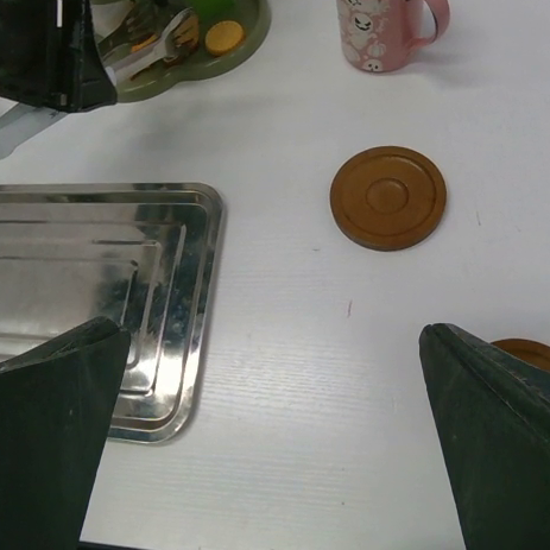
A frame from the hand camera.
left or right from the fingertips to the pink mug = right
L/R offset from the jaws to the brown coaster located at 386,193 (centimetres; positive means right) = 10.4
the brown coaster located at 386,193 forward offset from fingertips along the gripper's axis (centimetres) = 28.5
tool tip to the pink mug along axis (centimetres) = 40.2
